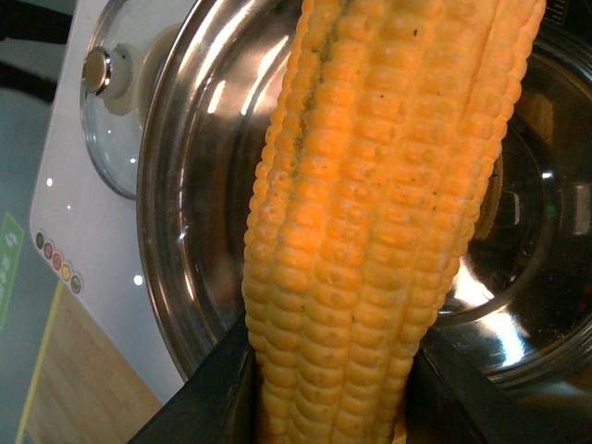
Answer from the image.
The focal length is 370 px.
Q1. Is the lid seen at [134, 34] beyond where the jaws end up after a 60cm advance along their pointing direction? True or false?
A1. false

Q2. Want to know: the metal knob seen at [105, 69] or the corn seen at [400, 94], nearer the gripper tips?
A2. the corn

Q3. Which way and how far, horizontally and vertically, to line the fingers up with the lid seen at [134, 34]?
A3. left: 18.3cm, then up: 5.2cm

